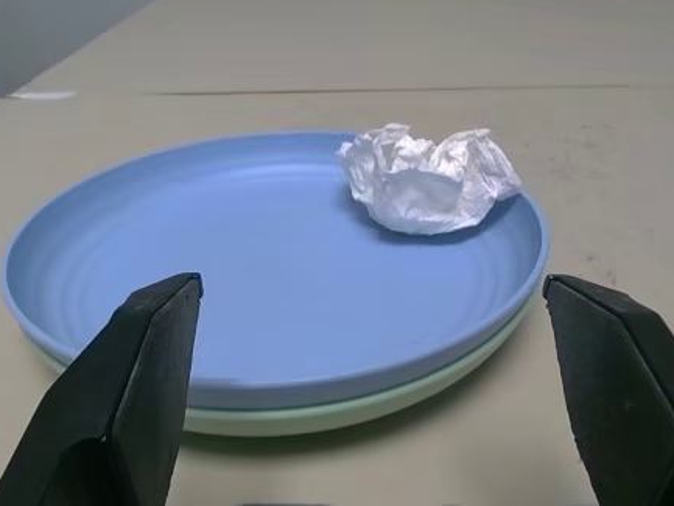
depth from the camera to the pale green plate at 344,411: About 161 mm
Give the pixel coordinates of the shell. No shell in this image
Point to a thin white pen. Not in view
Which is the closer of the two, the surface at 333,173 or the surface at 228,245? The surface at 228,245
